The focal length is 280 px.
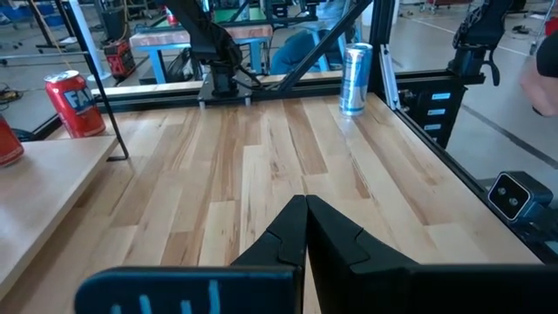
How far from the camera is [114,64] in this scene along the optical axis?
3.631m

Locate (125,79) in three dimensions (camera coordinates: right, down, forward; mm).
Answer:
(-2022, -1035, 3639)

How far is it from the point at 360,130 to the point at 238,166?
0.246 meters

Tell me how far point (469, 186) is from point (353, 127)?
22.5 cm

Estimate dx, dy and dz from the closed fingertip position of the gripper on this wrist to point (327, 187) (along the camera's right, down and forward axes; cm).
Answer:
(5.7, 2.2, 29.7)

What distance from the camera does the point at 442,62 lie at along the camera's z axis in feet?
10.148

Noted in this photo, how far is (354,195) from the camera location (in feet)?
1.279

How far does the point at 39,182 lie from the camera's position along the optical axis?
36.9 cm

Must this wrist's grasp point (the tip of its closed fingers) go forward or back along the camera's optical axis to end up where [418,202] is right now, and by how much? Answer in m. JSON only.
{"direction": "forward", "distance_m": 0.263}

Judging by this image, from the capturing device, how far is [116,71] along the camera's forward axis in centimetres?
366.7

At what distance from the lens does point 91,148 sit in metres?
0.439

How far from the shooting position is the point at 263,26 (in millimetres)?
1661

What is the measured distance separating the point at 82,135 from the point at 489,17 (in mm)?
905

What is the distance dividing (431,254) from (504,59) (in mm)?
4918

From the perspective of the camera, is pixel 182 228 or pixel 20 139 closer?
pixel 182 228

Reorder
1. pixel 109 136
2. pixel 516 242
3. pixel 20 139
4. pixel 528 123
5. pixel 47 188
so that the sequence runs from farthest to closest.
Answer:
pixel 528 123
pixel 20 139
pixel 109 136
pixel 47 188
pixel 516 242

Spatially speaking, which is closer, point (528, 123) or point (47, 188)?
point (47, 188)

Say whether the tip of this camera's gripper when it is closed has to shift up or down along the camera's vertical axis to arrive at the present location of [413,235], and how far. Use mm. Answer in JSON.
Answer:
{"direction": "down", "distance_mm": 70}

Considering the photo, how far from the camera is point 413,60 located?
3220 mm

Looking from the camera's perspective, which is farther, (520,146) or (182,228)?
(520,146)

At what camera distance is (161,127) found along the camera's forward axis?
1.940ft

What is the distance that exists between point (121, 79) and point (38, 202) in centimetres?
392.4

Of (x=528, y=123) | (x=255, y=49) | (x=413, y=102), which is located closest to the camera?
(x=413, y=102)

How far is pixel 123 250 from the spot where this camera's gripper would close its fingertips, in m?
0.305

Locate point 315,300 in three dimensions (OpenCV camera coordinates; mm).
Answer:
(33, 134, 268)

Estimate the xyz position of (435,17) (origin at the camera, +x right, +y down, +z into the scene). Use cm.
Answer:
(288.8, -266.5, 522.7)

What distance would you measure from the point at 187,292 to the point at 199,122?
59.8 cm
